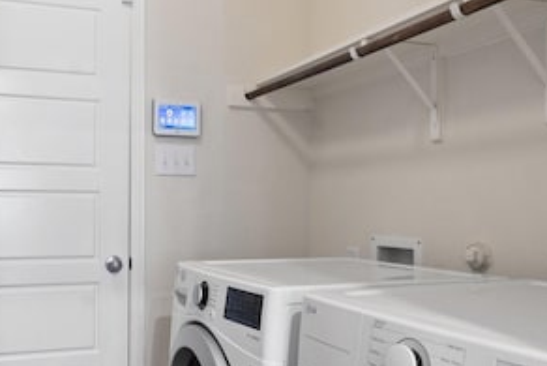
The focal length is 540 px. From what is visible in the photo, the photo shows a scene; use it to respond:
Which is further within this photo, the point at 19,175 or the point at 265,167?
the point at 265,167

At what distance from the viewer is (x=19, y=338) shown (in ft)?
5.95

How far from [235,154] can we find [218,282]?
987 millimetres

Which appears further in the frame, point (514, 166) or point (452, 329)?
point (514, 166)

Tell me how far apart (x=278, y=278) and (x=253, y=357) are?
23 cm

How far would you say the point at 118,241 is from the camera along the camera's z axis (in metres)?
2.01

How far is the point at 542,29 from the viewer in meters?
1.56

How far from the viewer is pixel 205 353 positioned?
1.32 metres

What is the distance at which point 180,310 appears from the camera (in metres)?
1.54

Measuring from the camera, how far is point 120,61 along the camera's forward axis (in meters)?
2.05

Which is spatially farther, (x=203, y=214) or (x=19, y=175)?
(x=203, y=214)

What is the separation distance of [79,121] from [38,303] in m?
0.70

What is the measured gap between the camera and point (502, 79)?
1.67 m

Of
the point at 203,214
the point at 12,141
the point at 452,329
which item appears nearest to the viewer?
the point at 452,329

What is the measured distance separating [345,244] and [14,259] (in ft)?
4.17

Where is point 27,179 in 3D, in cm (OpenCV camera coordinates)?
(-91, -2, 185)

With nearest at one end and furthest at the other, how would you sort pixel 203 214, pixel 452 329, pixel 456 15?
pixel 452 329
pixel 456 15
pixel 203 214

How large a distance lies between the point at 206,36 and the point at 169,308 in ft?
3.68

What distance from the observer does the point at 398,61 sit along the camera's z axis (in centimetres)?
183

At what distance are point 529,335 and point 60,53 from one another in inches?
68.9

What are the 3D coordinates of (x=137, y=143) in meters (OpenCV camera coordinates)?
(-0.54, -0.15, 2.05)

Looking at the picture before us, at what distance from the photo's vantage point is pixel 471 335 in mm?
787

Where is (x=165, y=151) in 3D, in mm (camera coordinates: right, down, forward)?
(-439, -127, 2118)
